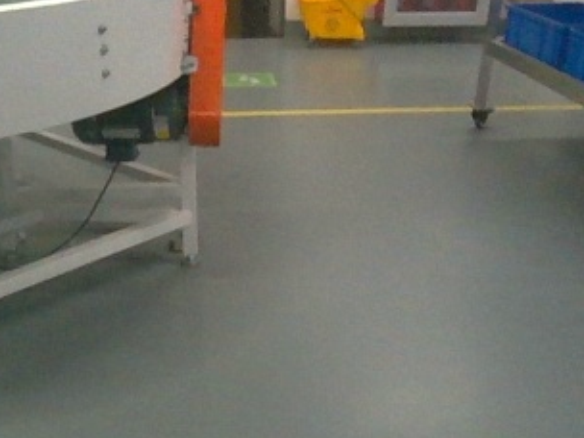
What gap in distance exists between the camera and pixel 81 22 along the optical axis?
1584mm

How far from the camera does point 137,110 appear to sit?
201.6 centimetres

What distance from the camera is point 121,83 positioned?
1720mm

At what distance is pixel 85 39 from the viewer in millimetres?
1602

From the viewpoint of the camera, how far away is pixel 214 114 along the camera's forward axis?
2028mm

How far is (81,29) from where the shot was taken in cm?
158.8

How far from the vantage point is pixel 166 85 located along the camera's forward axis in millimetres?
2023
